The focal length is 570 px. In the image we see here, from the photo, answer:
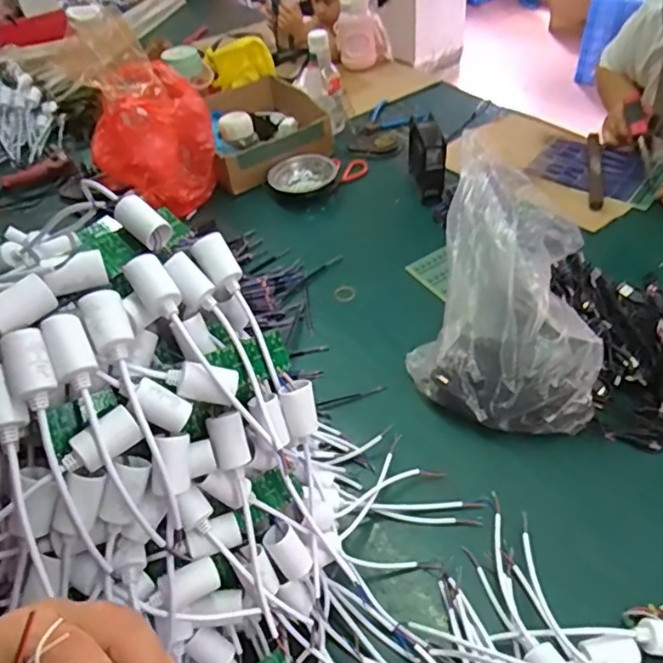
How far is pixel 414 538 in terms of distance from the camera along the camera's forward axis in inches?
24.30

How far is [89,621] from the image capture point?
0.823 feet

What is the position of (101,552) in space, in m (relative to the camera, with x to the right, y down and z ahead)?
(-0.174, 0.167, 0.435)

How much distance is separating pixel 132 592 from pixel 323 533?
0.175 m

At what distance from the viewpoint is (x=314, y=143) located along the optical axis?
115.8cm

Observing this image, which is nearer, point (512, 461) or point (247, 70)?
point (512, 461)

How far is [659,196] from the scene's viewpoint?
0.970 m

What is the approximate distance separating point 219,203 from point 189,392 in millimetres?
741

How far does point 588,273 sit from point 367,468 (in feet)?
1.313

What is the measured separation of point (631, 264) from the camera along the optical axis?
865mm

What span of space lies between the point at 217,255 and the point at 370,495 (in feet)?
1.013

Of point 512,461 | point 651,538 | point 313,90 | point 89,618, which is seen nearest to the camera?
point 89,618

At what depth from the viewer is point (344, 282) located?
91.5 cm

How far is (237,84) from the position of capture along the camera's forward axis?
4.321 feet

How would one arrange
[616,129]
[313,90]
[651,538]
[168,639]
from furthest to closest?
[313,90] > [616,129] > [651,538] > [168,639]

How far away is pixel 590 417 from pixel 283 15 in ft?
4.376

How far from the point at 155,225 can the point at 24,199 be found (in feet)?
3.069

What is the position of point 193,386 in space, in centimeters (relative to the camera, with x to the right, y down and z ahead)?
(-10.8, 4.3, 44.8)

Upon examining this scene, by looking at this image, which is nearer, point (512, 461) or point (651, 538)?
point (651, 538)

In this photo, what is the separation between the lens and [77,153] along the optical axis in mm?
1250

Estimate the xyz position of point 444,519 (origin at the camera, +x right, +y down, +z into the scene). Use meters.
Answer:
(0.122, 0.204, 0.624)

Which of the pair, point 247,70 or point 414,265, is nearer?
point 414,265

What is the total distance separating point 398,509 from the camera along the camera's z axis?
63.7 centimetres
